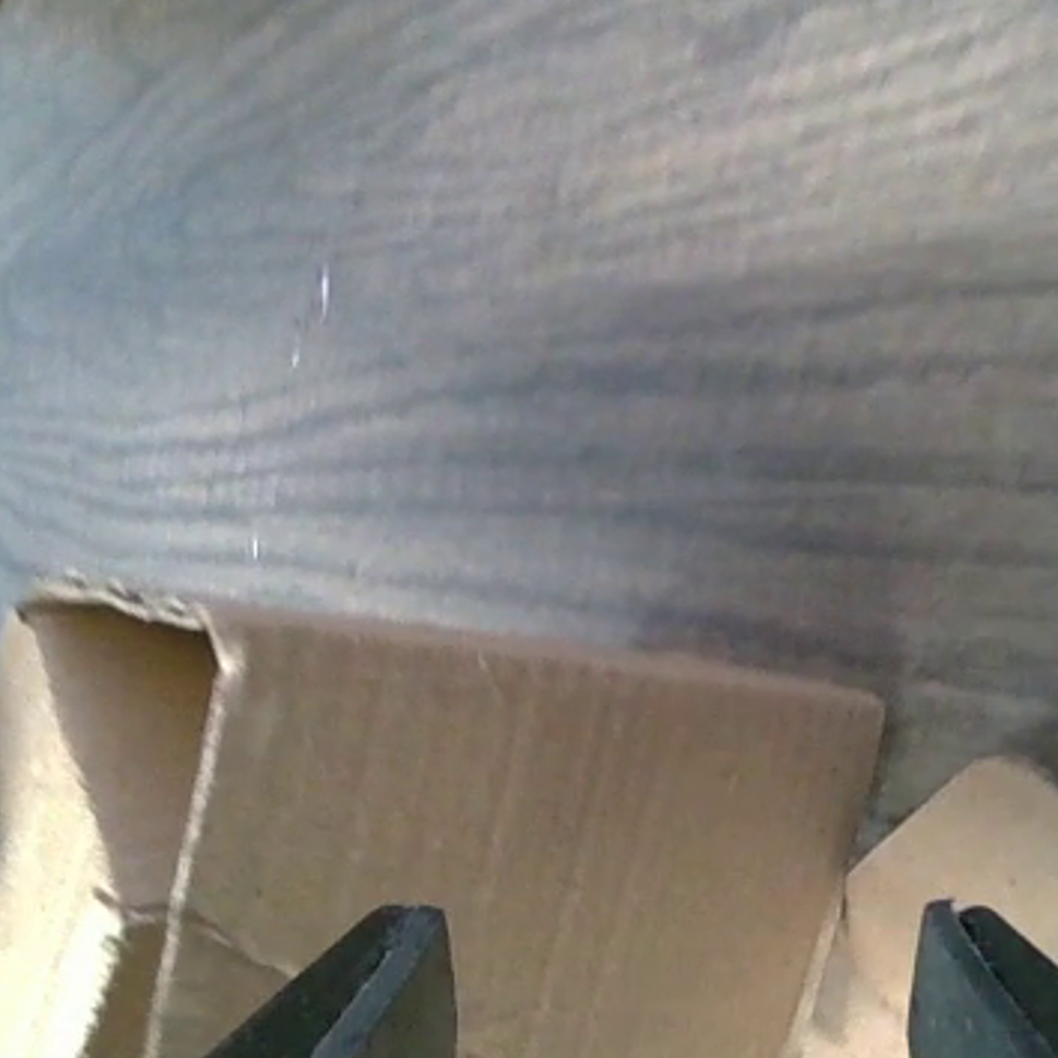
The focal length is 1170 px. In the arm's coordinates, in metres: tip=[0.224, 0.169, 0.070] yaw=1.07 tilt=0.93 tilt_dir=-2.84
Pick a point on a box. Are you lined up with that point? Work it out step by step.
Box: pixel (201, 784)
Spot straight below the gripper: (1039, 900)
Offset right in the picture ≈ -0.029 m
Offset up in the picture ≈ 0.015 m
Picture right, in the arm's axes = (cos(yaw), sin(yaw)) = (cos(1.07), sin(1.07)) = (0.480, 0.877)
Picture up, in the arm's axes = (-sin(yaw), cos(yaw)) = (-0.877, 0.480)
Move = offset right * picture right + offset up * picture up = -0.029 * (0.480, 0.877) + 0.015 * (-0.877, 0.480) = (-0.027, -0.018) m
Target = tip + move = (0.224, 0.169) + (-0.027, -0.018) = (0.197, 0.151) m
Length of the move = sqrt((-0.027)^2 + (-0.018)^2) = 0.032 m
Lined up (within 0.02 m)? 0.032 >= 0.02, so no
